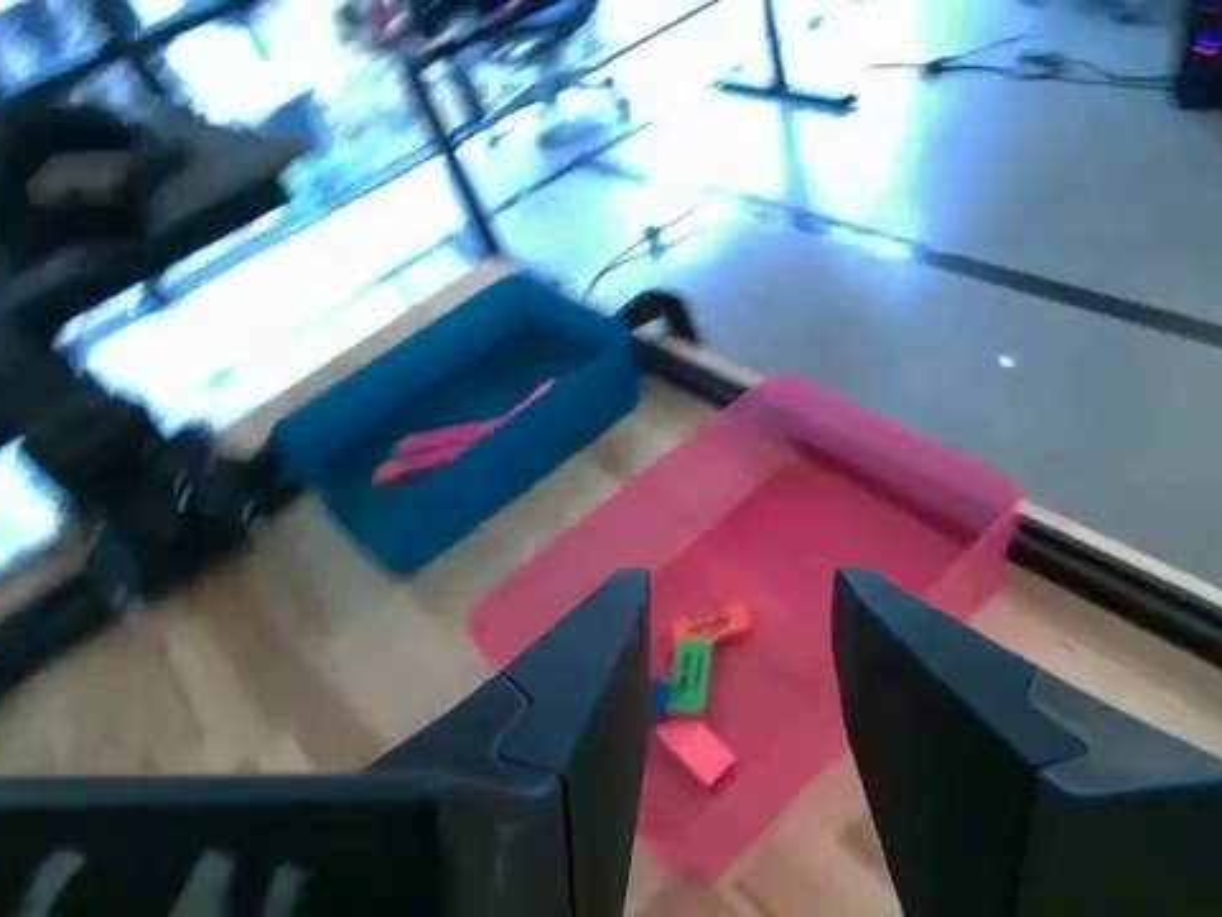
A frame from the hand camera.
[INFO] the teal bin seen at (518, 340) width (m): 0.268
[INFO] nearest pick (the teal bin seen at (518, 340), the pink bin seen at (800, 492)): pink bin
